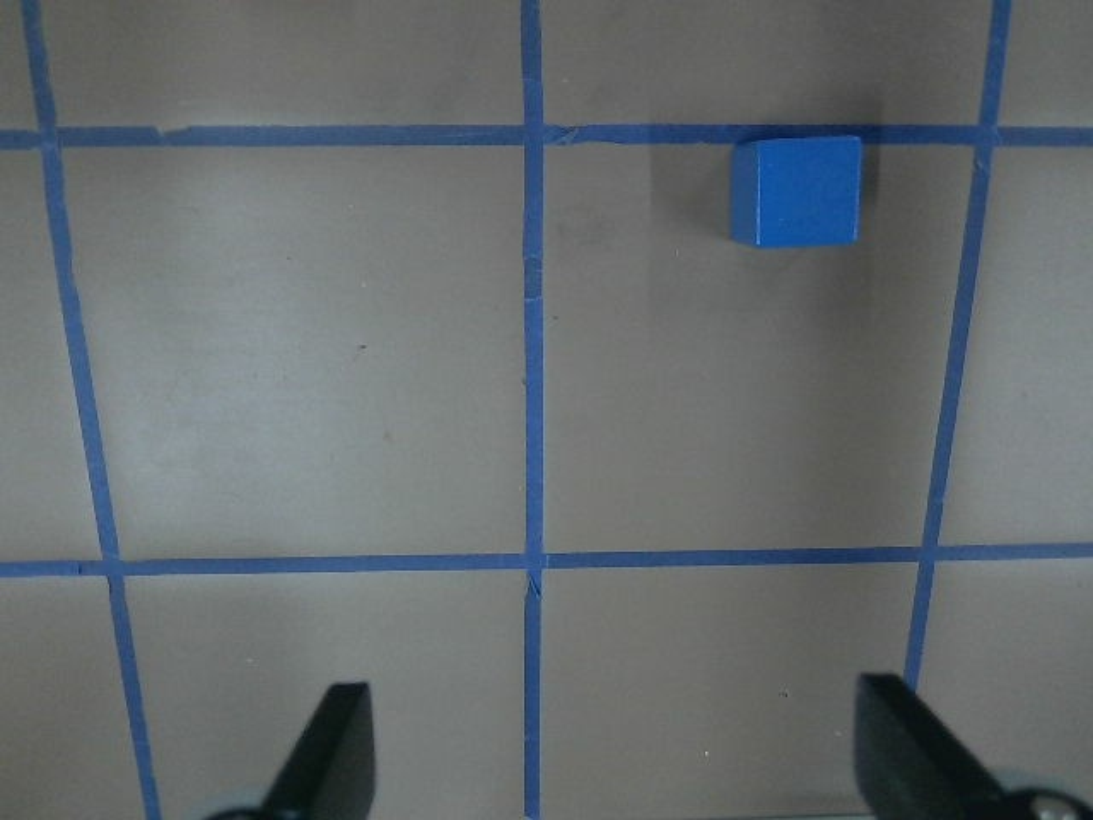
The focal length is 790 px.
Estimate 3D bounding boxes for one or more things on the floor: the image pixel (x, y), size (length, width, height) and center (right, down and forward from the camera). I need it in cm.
- blue cube: [786, 192], [5.2, 4.9, 5.0], [12.0, -10.8, 39.5] cm

